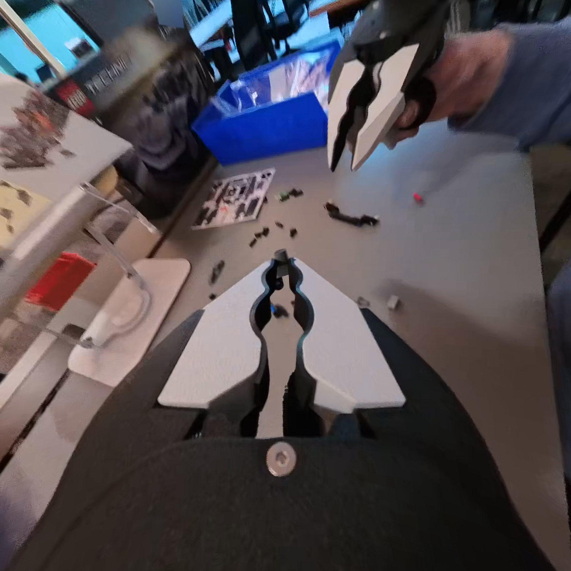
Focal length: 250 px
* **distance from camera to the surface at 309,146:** 51 centimeters
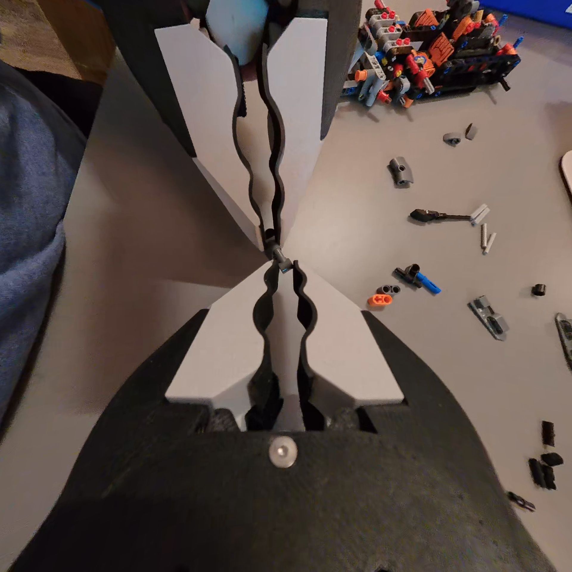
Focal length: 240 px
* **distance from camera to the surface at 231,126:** 11 centimeters
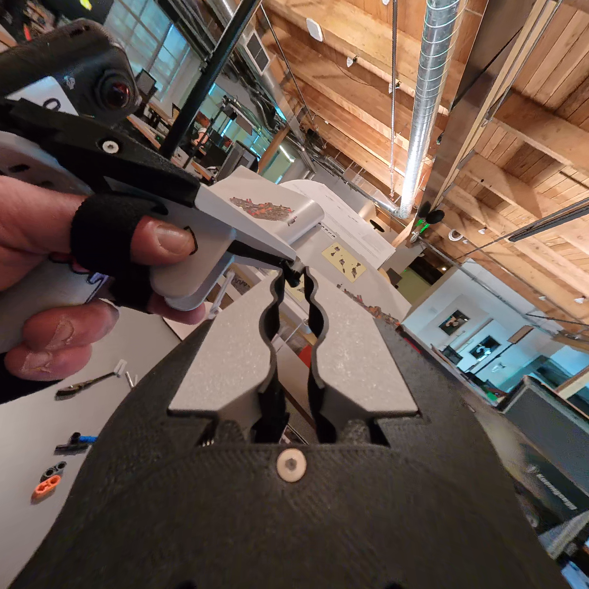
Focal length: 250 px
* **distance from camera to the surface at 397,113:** 412 centimeters
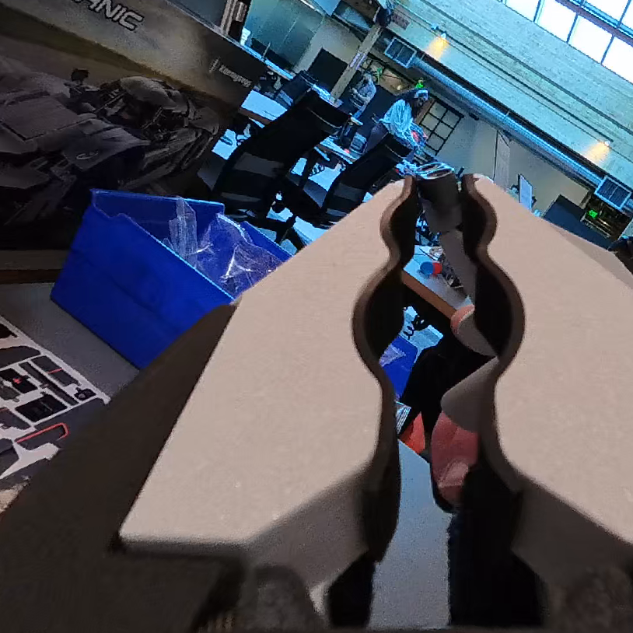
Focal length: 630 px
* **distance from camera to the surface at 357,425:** 8 centimeters
